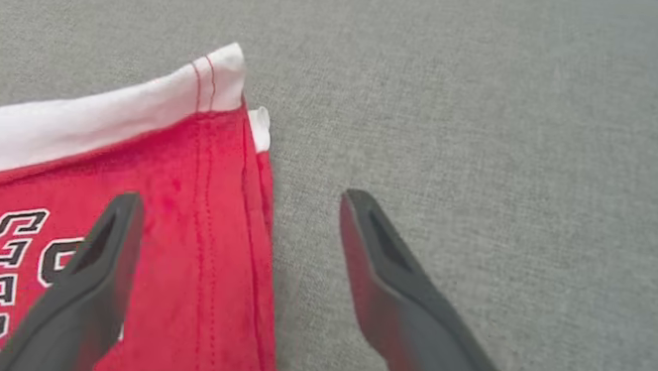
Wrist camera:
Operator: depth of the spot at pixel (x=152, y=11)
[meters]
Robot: roughly 0.250m
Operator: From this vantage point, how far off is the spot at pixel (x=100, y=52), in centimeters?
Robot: roughly 23.1cm
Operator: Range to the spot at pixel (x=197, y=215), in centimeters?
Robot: roughly 14.4cm
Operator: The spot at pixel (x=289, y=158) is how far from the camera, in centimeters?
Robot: roughly 18.5cm
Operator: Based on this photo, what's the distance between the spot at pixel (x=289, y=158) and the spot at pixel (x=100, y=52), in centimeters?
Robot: roughly 12.6cm
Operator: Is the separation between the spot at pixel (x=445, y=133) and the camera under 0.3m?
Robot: yes
